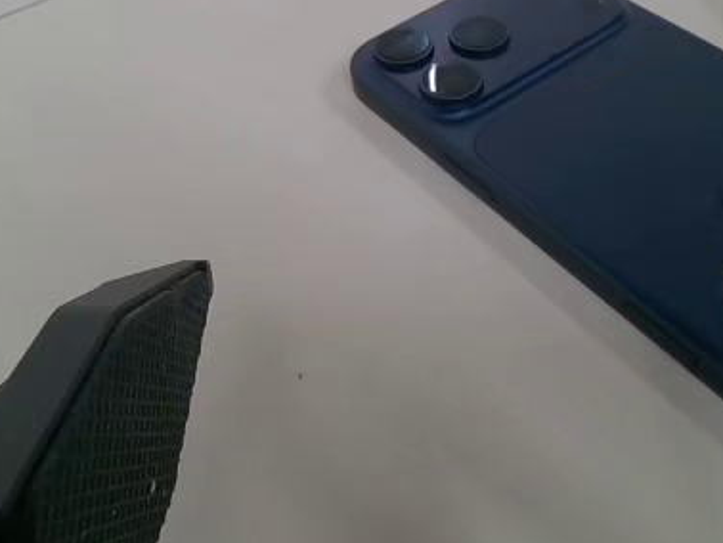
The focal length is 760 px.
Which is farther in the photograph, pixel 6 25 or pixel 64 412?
pixel 6 25

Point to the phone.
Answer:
(687, 197)

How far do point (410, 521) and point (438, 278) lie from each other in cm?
5.6

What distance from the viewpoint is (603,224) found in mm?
150

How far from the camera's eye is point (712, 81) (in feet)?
0.575

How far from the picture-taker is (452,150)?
17.0 centimetres

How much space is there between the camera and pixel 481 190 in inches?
6.55

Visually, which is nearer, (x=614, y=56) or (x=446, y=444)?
(x=446, y=444)

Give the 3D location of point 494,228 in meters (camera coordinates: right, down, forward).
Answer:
(0.030, -0.010, 0.171)

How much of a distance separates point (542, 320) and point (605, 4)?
0.095 metres

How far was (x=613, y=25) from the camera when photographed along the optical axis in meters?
0.190

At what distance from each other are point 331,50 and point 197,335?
0.131 metres

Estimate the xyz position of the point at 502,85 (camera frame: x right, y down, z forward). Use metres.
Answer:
(0.034, -0.045, 0.178)

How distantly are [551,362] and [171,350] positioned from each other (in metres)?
0.081

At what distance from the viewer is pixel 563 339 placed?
0.149m

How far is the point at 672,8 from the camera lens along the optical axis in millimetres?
213

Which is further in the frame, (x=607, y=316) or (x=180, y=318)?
(x=607, y=316)

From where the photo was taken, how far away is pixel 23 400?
6.6 centimetres
